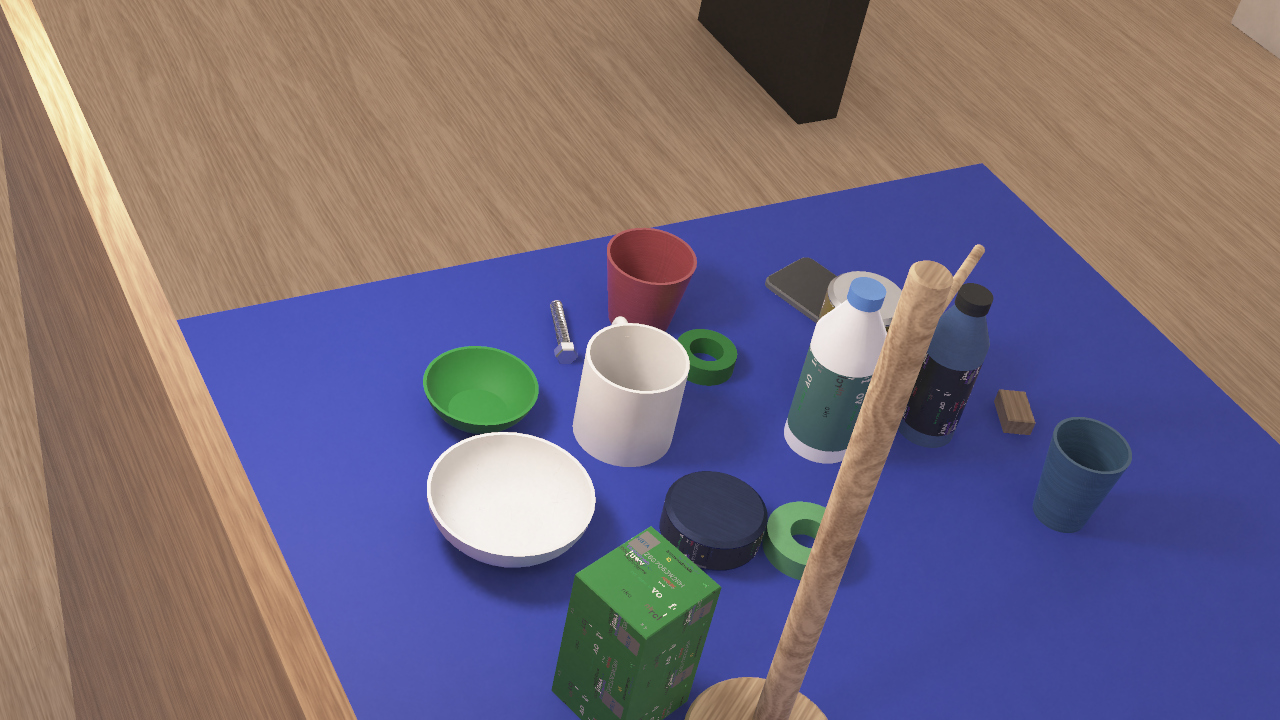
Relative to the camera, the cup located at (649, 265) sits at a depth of 1.49 m.
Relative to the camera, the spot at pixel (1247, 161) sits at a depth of 3.26 m.
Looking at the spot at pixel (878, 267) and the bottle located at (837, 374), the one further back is the spot at pixel (878, 267).
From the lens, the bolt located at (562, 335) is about 1.43 m away.
